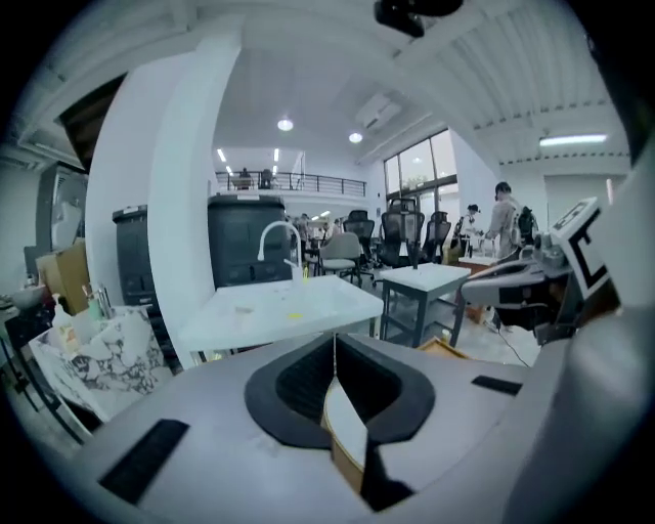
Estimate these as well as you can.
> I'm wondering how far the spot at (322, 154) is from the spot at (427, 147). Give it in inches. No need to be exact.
~159 inches
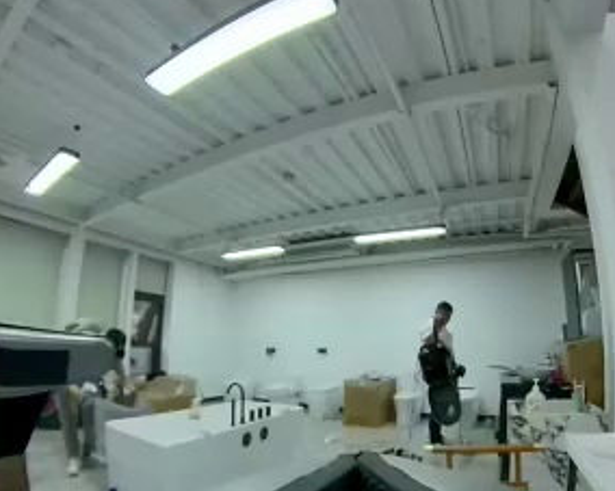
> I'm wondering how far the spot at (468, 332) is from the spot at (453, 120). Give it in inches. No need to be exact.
~121 inches
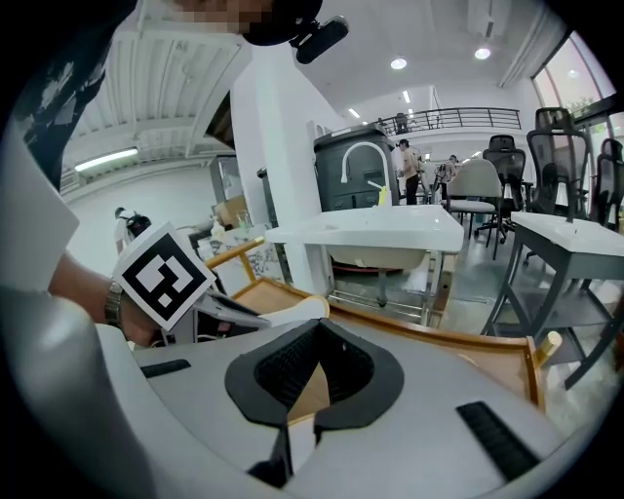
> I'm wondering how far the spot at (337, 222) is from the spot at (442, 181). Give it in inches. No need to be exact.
~165 inches
